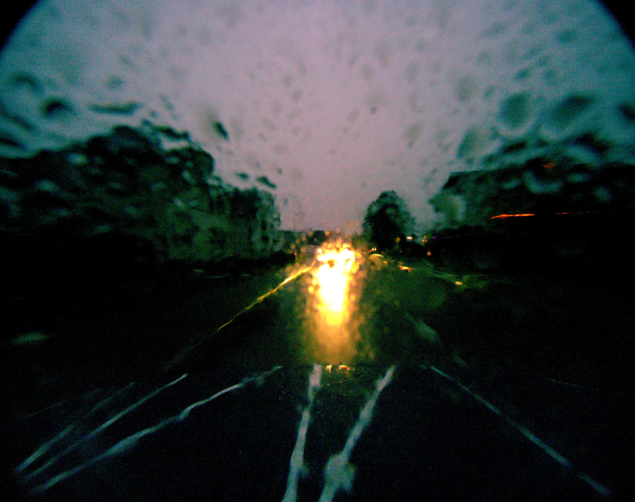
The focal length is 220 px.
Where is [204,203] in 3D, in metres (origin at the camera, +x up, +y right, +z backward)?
(3.74, -8.53, -16.71)

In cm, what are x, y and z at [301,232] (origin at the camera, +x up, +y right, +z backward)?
(742, -602, -7854)

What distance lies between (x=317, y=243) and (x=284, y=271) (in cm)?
5620

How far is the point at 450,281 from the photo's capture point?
11.2 m

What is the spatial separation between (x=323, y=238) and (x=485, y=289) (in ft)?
215

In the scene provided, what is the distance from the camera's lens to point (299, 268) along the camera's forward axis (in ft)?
68.8

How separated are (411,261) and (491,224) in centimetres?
912

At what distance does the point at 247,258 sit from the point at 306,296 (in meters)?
21.1

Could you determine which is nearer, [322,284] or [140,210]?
[322,284]

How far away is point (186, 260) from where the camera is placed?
48.0 feet

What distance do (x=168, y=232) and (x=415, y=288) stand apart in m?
13.8

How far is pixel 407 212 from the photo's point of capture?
2243 inches

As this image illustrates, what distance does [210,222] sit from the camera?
17.4 m

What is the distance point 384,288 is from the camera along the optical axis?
958 centimetres

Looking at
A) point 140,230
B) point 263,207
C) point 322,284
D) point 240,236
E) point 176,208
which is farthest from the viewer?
point 263,207

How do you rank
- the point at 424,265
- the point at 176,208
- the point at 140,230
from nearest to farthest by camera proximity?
the point at 140,230, the point at 176,208, the point at 424,265

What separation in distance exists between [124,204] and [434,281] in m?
18.2

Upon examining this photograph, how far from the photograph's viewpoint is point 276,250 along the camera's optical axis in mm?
36487

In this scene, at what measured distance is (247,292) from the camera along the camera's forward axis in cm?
916

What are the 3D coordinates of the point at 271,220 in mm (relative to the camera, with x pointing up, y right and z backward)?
(4966, -7207, -33853)

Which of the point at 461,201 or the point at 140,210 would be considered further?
the point at 461,201

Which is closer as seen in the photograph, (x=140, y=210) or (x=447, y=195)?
(x=140, y=210)

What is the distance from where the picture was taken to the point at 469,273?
14227 millimetres
